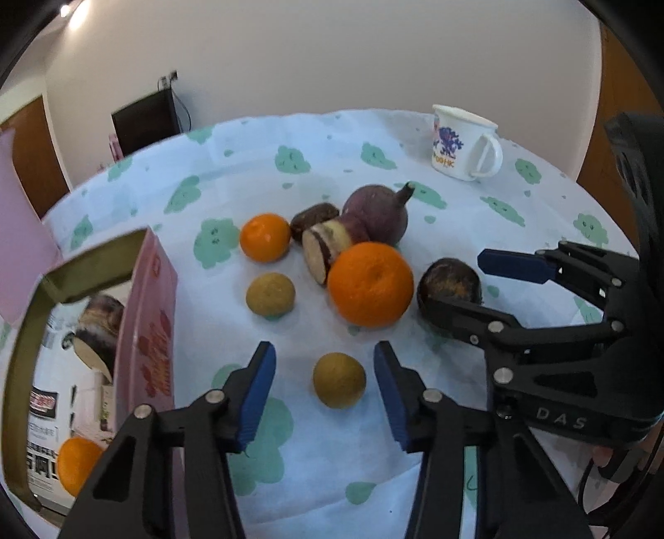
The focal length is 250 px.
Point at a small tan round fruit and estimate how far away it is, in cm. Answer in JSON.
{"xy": [339, 386], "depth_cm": 10.5}
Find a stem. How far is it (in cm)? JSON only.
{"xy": [403, 194], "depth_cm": 16.1}
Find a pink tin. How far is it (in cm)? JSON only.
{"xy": [145, 324], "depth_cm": 11.1}
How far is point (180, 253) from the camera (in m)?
0.20
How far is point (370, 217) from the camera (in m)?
0.16
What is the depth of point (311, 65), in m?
0.91
